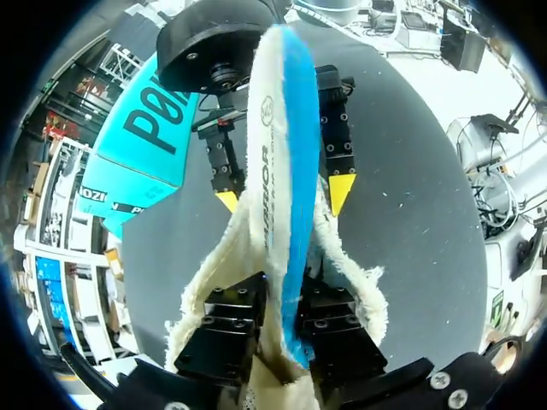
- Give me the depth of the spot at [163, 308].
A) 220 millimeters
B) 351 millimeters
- A
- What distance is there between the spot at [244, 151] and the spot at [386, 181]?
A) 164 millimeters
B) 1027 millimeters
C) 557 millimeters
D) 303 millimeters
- A
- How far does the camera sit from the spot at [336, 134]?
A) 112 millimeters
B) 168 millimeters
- A
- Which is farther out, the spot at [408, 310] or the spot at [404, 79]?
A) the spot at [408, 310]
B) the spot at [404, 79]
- B
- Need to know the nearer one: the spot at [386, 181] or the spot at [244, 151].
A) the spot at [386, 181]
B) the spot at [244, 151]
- A
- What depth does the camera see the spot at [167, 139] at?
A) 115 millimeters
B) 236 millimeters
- B
